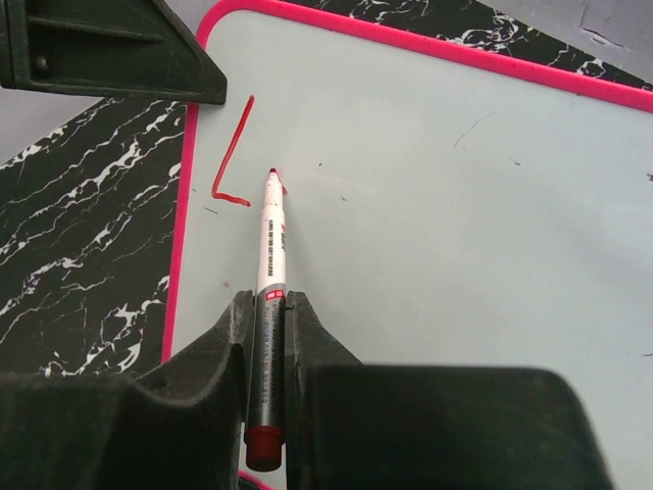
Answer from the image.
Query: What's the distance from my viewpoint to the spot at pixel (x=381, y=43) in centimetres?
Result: 17.2 cm
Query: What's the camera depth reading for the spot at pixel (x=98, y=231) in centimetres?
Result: 40.9 cm
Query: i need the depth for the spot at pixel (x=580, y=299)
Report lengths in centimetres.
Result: 17.7 cm
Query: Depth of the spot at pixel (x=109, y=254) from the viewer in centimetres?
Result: 39.7 cm
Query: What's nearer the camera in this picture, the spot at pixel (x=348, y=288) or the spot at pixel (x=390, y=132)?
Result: the spot at pixel (x=390, y=132)
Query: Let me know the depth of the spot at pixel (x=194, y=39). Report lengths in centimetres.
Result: 18.2 cm
